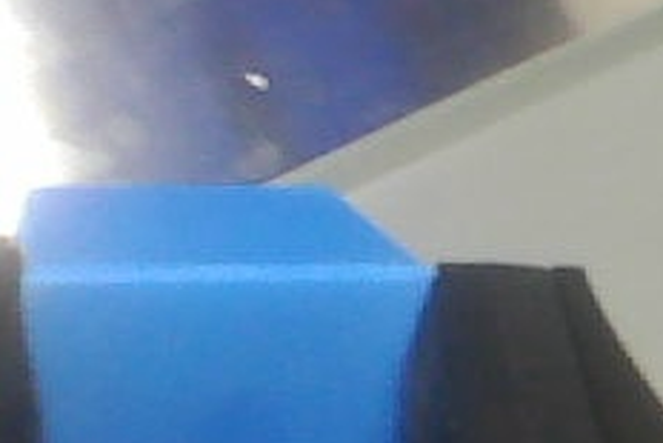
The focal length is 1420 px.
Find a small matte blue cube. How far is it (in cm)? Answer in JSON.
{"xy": [218, 332], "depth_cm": 11.5}
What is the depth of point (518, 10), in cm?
50.5
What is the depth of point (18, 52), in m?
0.50
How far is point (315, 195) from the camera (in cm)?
14.7
